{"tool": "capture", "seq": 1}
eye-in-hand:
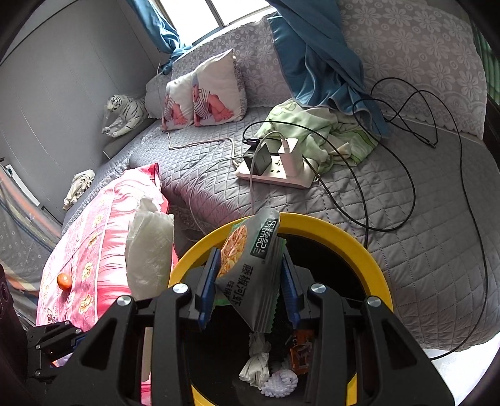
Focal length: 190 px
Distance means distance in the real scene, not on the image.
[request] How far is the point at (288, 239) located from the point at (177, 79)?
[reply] The distance is about 135 centimetres.
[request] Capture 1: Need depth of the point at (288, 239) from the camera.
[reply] Around 23 centimetres.
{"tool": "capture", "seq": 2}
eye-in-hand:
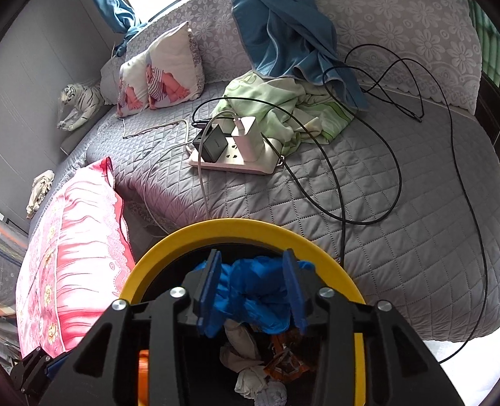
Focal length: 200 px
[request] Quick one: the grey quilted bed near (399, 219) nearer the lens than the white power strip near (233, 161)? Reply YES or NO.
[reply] YES
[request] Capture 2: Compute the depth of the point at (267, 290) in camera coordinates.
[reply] Around 14 centimetres.
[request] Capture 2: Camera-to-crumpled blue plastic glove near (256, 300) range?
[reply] About 14 centimetres from the camera.
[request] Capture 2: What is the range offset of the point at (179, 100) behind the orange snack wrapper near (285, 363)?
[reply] 52 centimetres.
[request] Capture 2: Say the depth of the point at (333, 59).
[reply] About 36 centimetres.
